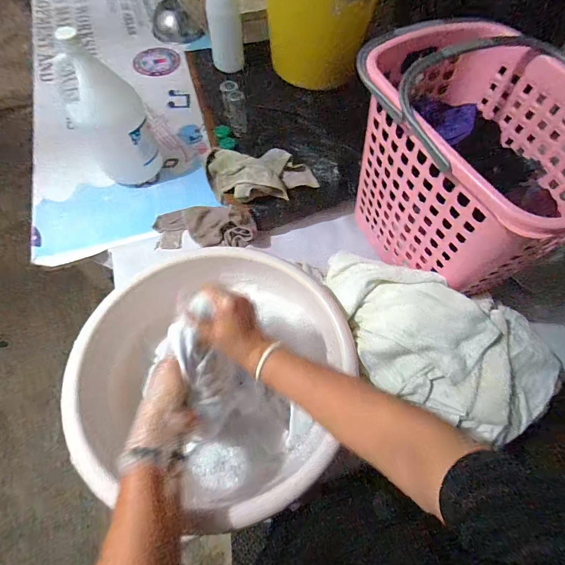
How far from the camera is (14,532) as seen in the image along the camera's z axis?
3.918 feet

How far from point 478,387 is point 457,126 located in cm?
50.5

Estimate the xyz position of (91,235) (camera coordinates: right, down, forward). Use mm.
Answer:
(-457, -113, 843)

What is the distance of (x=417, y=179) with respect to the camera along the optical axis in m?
0.51

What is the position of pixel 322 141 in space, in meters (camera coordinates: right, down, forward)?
(0.105, -0.357, 0.846)

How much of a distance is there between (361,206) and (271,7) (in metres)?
0.56

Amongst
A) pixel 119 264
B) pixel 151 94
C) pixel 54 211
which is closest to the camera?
pixel 119 264

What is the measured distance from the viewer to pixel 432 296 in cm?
54.9

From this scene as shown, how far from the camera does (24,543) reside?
1189mm

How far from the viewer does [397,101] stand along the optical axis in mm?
458

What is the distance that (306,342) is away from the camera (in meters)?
0.60

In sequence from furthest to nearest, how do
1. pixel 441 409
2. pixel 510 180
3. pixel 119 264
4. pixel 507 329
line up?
pixel 119 264, pixel 510 180, pixel 507 329, pixel 441 409

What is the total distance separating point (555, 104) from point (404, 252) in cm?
34.3

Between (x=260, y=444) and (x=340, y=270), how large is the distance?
1.129ft

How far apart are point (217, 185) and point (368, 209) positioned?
36.9 centimetres

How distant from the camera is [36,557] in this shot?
1.18m

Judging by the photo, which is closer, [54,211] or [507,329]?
[507,329]

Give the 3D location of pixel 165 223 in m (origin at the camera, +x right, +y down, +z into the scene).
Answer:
(-0.277, -0.140, 0.823)

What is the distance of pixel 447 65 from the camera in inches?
24.29

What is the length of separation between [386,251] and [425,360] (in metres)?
0.28

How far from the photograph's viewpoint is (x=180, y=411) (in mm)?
404

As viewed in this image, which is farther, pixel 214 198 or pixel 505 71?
pixel 214 198

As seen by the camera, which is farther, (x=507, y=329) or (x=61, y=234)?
(x=61, y=234)
